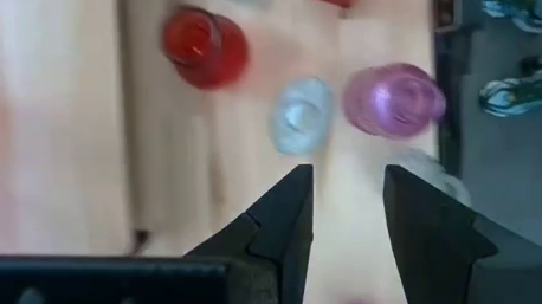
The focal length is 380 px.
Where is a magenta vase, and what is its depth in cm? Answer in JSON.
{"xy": [393, 97], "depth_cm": 28.2}
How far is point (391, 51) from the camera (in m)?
0.385
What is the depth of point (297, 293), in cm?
7.7
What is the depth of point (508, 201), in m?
1.293
